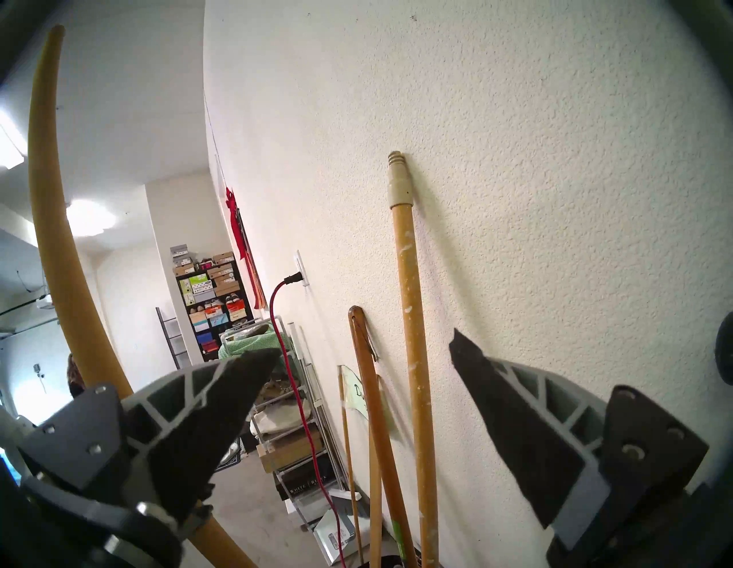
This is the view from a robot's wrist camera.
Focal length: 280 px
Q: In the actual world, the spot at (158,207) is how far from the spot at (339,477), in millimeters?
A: About 3841mm.
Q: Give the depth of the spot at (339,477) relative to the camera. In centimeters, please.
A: About 121.6cm.
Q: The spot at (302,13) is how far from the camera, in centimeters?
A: About 44.6cm.
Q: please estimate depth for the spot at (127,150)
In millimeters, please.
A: About 2635mm.
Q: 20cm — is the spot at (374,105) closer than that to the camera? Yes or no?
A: No.
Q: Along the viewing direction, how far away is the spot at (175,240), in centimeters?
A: About 335.2cm.
